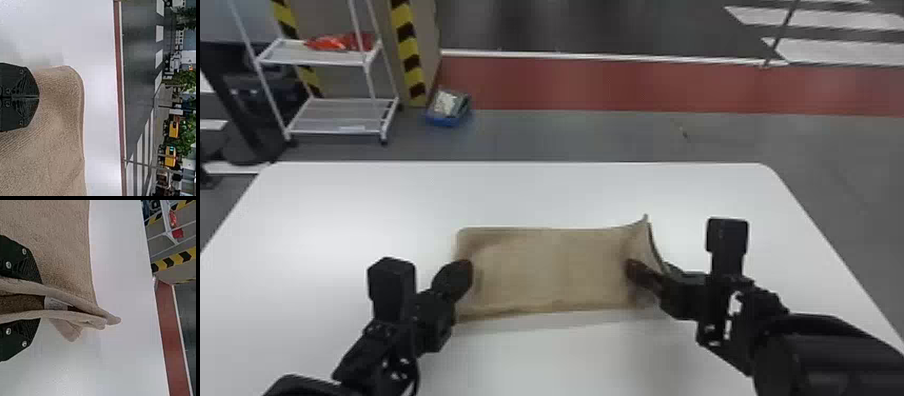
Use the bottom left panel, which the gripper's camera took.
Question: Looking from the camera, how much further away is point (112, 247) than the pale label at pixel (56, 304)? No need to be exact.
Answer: approx. 5 inches

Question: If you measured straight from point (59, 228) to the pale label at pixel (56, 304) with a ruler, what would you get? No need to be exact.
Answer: approx. 4 inches

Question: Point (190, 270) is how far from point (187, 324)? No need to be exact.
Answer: approx. 52 inches

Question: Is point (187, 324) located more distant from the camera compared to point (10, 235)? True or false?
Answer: true

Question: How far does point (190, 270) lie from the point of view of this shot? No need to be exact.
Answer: approx. 89 inches

